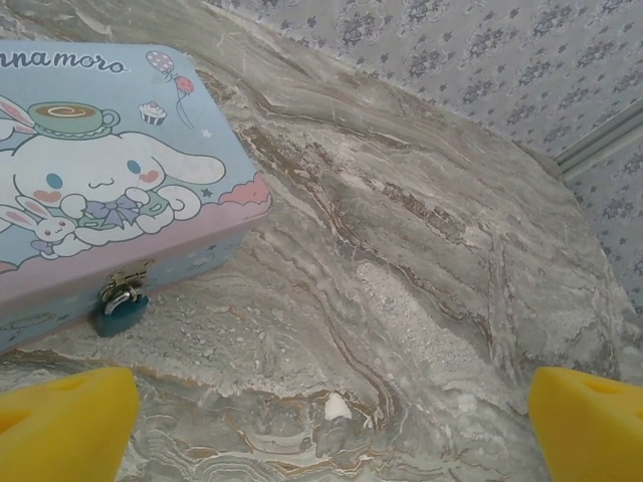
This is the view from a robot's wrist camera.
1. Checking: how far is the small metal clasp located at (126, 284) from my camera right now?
approximately 0.192m
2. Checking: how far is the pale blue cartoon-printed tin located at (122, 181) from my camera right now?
approximately 0.187m
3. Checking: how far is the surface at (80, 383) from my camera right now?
approximately 0.080m
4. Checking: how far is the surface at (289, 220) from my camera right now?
approximately 0.332m
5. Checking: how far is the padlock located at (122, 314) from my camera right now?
approximately 0.205m
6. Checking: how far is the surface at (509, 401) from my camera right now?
approximately 0.367m
